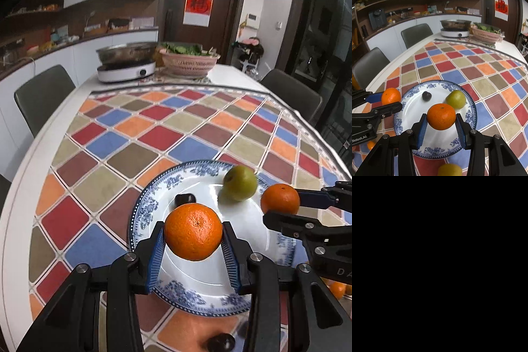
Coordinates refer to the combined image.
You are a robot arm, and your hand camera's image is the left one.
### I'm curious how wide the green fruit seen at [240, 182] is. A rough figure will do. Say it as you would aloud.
forty-five millimetres

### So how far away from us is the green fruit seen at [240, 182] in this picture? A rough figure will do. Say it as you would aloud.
two hundred six millimetres

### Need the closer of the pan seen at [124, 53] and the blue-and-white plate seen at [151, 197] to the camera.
the blue-and-white plate

